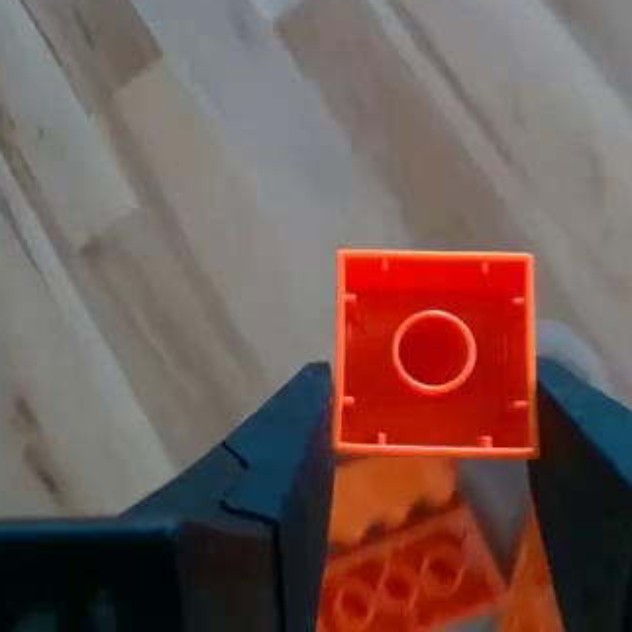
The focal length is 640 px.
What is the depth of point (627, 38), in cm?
23.9
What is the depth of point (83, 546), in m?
0.036
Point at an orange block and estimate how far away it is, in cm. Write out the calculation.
Pixel: (436, 307)
Edges: (434, 454), (439, 251)
Apparent size = sqrt((439 - 434)**2 + (454 - 251)**2) = 203 px
Actual size ~ 3.1 cm
Distance from the camera = focal length * actual size / apparent size = 640 * 3.1 / 203 = 9.8 cm
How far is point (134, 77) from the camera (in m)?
0.278
